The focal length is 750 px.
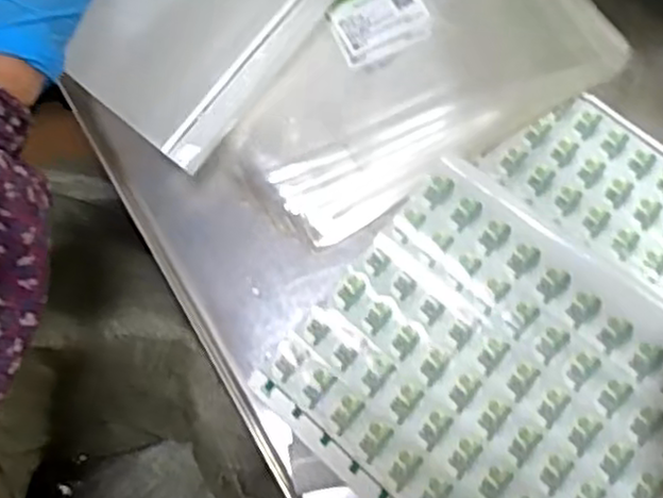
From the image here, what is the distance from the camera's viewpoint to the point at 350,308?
1.480 feet

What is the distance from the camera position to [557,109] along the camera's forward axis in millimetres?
512

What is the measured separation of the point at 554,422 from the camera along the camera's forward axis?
0.449 meters

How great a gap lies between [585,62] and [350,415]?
0.279 metres

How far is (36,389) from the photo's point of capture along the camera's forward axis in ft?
1.637

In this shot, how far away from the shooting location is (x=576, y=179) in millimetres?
501

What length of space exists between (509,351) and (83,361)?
272 mm

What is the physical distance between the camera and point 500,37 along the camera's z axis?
499mm

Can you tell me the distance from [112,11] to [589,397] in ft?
1.116

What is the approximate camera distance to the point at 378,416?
1.446 feet

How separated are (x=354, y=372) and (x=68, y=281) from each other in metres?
0.212

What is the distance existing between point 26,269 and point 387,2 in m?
0.299

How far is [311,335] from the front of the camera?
1.460 feet

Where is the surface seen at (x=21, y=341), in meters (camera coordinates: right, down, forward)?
(-0.149, 0.042, 0.364)

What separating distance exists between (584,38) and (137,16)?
0.302m

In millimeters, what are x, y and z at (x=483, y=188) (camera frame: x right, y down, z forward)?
(91, -38, 455)

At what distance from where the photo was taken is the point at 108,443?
2.048 ft

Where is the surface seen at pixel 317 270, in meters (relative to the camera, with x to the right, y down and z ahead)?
(-0.010, 0.011, 0.488)
